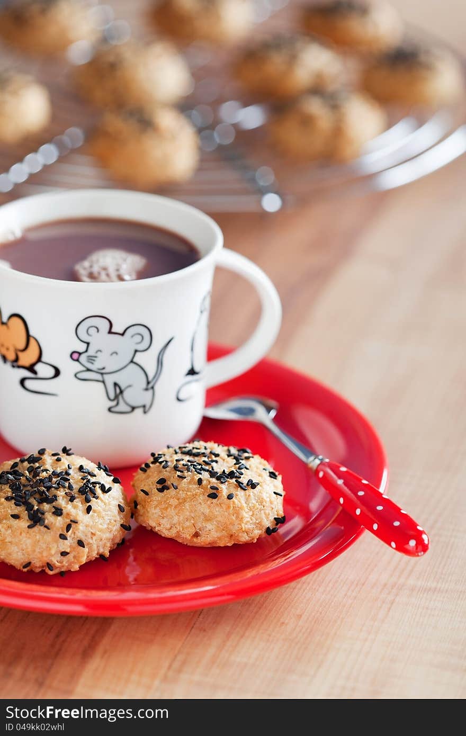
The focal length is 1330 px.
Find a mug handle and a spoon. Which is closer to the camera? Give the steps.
Mug handle: pixel (261, 329), depth ≈ 56.0 cm
Spoon: pixel (334, 479), depth ≈ 49.8 cm
Depths: 49.8 < 56.0
Closer to the camera: spoon
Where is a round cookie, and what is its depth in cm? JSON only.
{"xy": [209, 494], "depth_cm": 47.8}
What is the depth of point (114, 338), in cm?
50.3
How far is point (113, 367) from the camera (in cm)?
50.8
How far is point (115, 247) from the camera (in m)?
0.543
